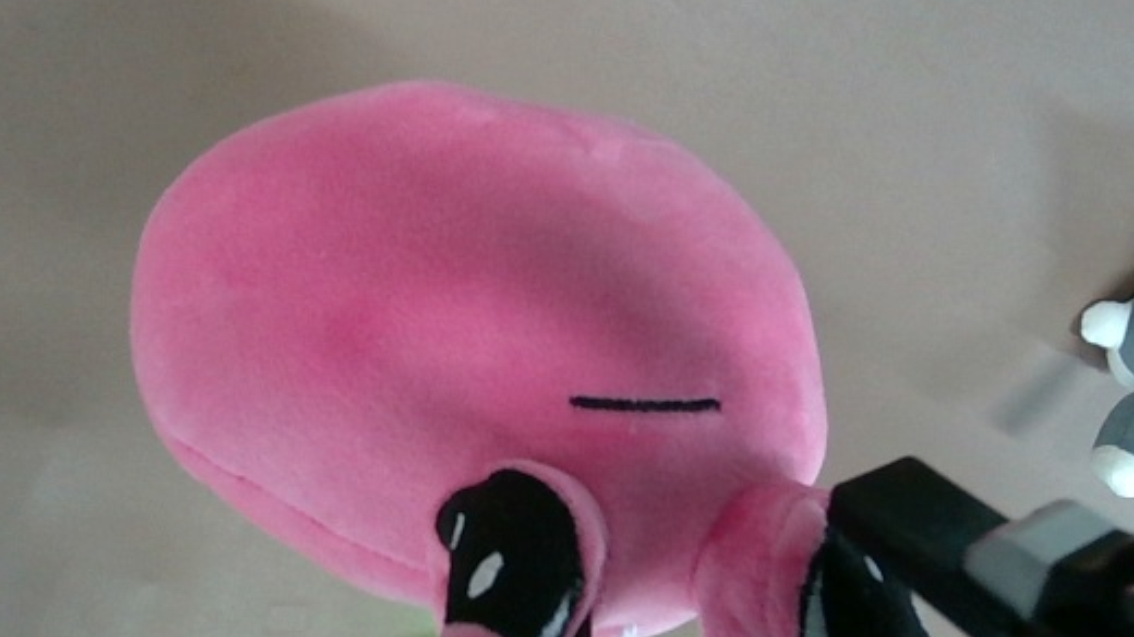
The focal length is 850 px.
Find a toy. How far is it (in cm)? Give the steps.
Location: (472, 341)
Endpoints: (296, 547), (815, 354)
Apparent size = √((815 - 296)² + (547 - 354)²) = 554 px
Actual size ≈ 11.9 cm
Depth = focal length × actual size / apparent size = 850 × 11.9 / 554 = 18.3 cm
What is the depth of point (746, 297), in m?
0.18
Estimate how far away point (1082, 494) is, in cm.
86.5
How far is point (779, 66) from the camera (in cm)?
50.3
